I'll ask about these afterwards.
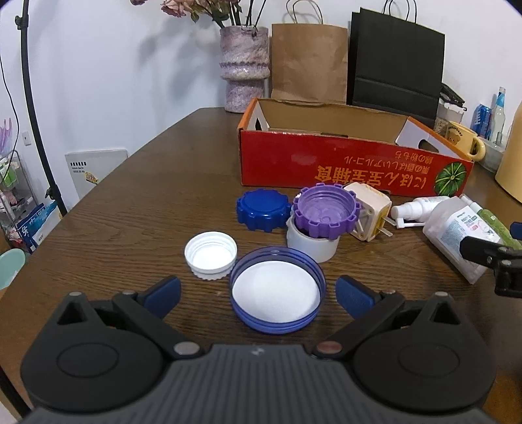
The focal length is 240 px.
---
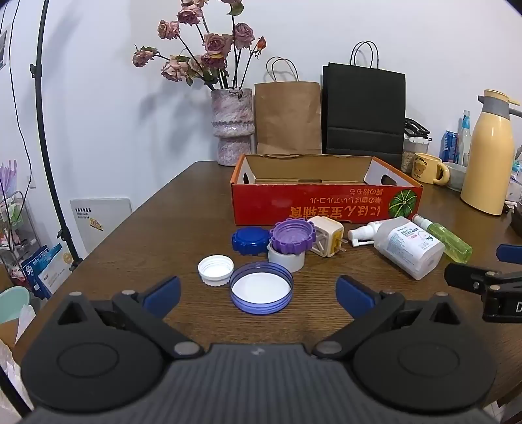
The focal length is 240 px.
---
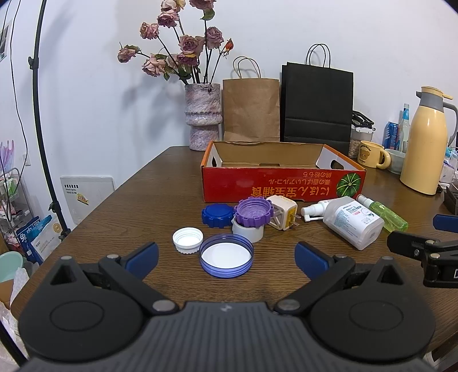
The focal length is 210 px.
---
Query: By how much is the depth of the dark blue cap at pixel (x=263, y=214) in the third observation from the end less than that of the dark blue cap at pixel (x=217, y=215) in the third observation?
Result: 4.2 in
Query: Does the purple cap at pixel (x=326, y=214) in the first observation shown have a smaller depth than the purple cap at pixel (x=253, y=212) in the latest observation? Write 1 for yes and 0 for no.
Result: 1
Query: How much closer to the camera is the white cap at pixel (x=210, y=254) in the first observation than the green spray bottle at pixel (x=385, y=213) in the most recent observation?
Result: 4.8 in
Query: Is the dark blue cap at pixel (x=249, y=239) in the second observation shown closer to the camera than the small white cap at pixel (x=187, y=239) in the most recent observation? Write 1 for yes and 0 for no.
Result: 0
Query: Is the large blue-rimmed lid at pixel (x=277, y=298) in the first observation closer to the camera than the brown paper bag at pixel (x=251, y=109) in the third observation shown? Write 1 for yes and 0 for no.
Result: 1
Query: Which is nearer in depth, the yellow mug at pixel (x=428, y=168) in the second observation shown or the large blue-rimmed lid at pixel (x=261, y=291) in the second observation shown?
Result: the large blue-rimmed lid
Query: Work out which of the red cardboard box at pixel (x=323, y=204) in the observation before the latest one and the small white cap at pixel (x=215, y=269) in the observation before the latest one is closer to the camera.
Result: the small white cap
